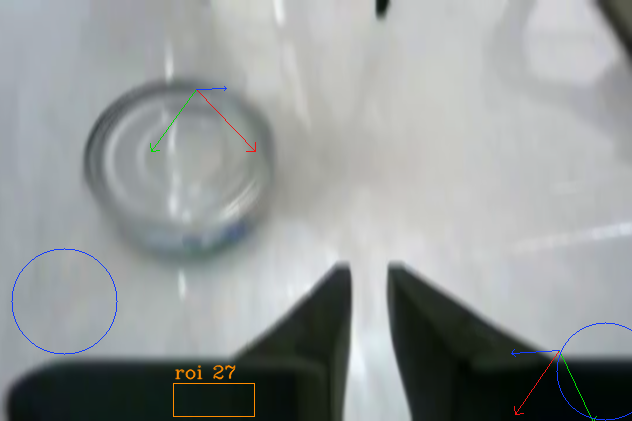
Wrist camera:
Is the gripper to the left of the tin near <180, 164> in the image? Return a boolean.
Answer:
false
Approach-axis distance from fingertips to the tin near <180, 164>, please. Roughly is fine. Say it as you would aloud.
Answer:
three inches
